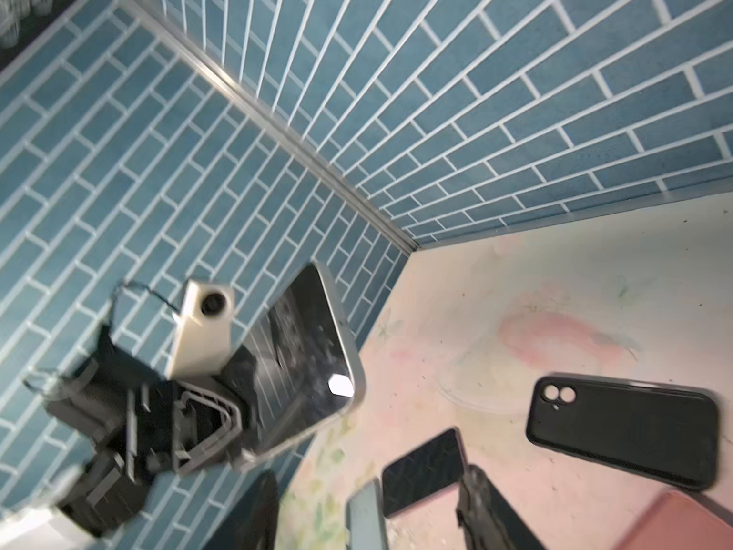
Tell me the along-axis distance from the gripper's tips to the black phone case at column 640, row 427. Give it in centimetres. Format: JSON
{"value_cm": 14.9}
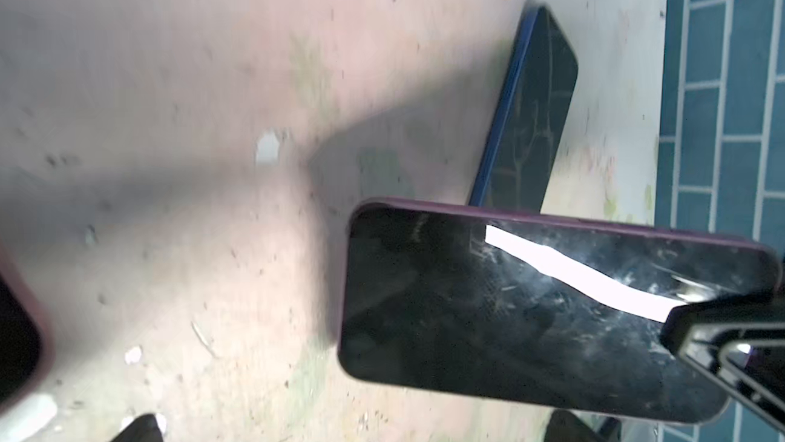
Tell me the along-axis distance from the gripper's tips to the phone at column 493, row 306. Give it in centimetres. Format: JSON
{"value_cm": 4.3}
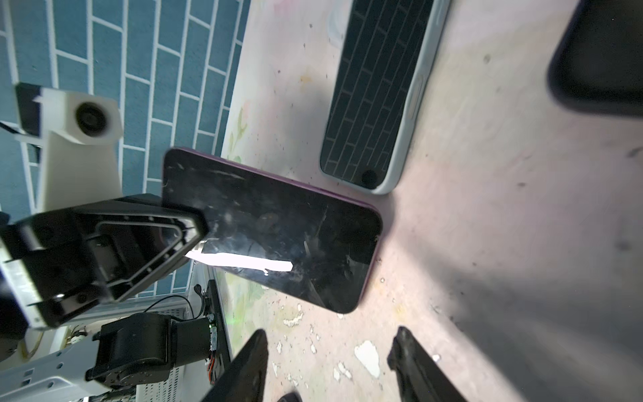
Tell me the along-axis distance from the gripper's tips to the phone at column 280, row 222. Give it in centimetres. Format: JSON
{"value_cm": 5.9}
